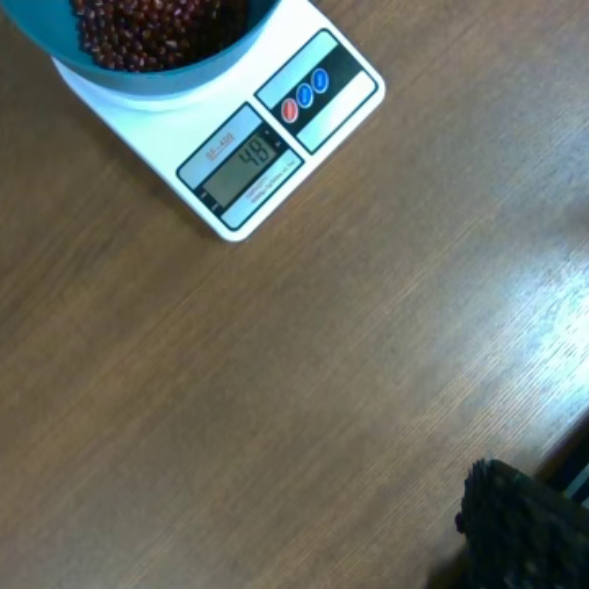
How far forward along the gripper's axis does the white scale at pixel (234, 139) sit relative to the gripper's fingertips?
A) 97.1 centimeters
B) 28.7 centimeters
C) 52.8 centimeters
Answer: B
